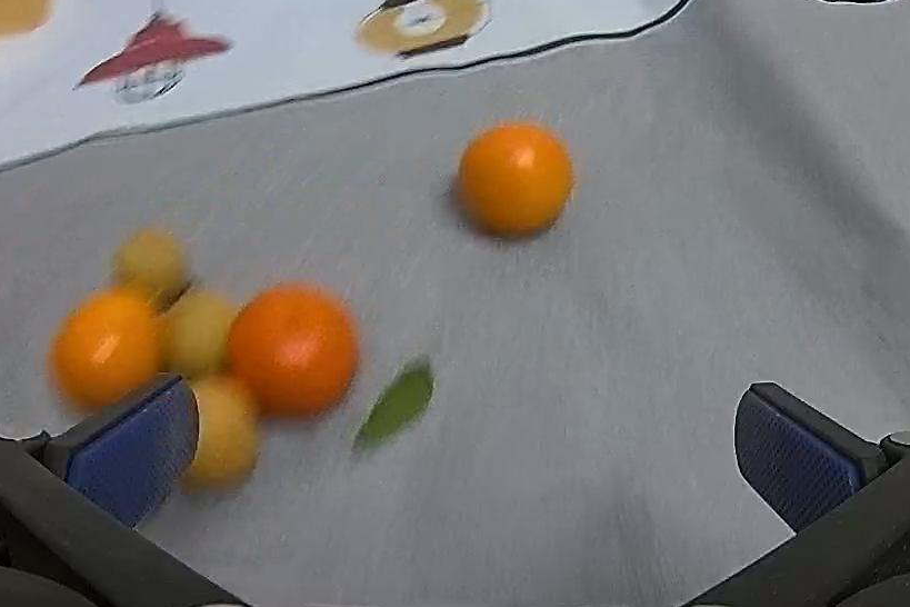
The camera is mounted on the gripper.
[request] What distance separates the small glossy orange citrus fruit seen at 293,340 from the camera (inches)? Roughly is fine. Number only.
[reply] 9
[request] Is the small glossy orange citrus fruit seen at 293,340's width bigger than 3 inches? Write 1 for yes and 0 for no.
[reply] 0
